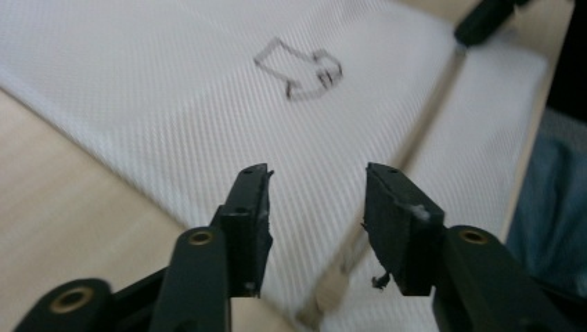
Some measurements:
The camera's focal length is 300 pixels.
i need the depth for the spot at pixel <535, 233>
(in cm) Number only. 27.1
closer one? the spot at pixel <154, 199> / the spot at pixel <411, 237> spot at pixel <411, 237>
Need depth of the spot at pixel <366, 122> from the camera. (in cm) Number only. 21.5
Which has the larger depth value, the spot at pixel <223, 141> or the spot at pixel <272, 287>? spot at pixel <223, 141>
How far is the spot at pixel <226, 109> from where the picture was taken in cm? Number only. 20.2
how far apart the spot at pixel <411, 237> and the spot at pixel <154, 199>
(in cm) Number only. 13.5
